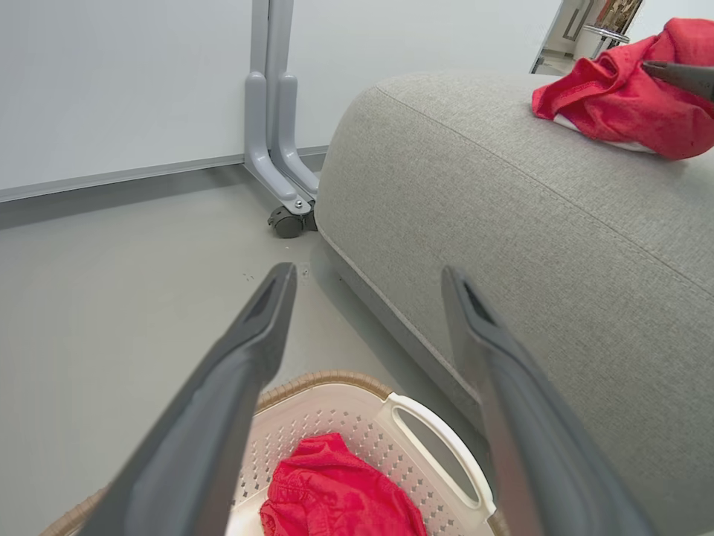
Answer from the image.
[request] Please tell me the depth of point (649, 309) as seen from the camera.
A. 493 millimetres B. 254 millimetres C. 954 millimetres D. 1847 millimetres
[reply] B. 254 millimetres
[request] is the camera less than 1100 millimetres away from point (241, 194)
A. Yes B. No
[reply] A. Yes
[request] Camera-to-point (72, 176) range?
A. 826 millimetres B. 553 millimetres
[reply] B. 553 millimetres
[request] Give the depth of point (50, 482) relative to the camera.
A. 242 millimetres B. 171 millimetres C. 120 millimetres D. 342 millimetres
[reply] D. 342 millimetres
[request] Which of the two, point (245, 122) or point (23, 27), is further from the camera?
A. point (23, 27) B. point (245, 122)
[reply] B. point (245, 122)
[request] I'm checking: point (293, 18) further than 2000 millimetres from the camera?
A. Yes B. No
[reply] B. No
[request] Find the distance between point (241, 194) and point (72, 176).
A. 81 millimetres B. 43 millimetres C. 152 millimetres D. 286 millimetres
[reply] D. 286 millimetres
